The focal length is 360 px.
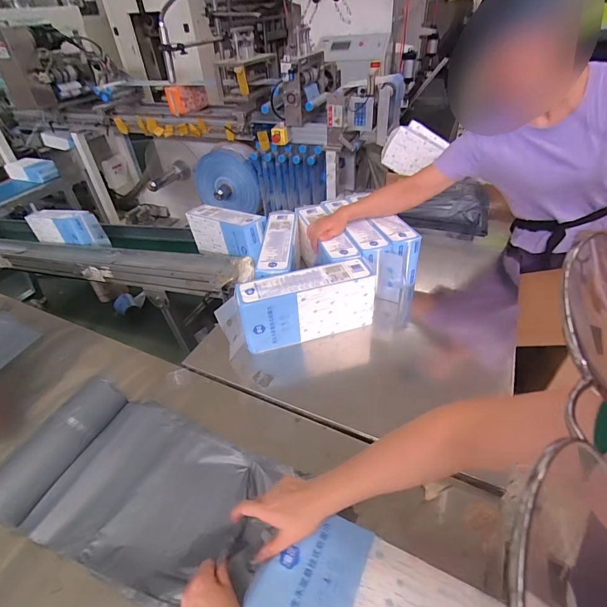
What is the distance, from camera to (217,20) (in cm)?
168.2

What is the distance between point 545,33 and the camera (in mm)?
868

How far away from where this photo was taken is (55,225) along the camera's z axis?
1.26 m

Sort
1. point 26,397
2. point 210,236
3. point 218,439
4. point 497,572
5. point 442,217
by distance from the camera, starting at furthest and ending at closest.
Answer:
point 442,217
point 210,236
point 26,397
point 218,439
point 497,572

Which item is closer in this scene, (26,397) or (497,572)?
(497,572)

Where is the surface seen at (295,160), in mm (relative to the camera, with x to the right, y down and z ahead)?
(-39, -726, 1828)

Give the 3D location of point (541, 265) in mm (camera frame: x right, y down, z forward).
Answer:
(762, -122, 1149)

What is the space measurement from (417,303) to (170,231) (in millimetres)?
932

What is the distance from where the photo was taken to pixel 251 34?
1435 millimetres

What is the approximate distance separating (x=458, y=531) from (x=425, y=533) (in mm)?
52

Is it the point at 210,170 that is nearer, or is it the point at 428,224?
the point at 428,224

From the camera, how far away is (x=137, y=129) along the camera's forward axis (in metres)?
1.73

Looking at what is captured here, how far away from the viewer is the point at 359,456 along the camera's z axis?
0.47 m

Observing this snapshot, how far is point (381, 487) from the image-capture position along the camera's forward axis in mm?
456

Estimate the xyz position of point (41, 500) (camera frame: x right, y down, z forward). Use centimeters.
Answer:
(-43.5, 32.8, 59.7)

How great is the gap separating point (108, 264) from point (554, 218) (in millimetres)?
1379

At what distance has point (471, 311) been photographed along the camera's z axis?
4.025 feet

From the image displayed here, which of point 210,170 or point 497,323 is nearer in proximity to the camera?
point 497,323

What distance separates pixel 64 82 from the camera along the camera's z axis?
1652 mm

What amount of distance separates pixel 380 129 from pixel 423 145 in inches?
11.93

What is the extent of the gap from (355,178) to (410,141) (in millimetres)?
674

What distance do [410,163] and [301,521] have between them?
4.504 feet

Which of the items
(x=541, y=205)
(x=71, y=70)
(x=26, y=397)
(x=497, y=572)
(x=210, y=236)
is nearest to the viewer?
(x=497, y=572)
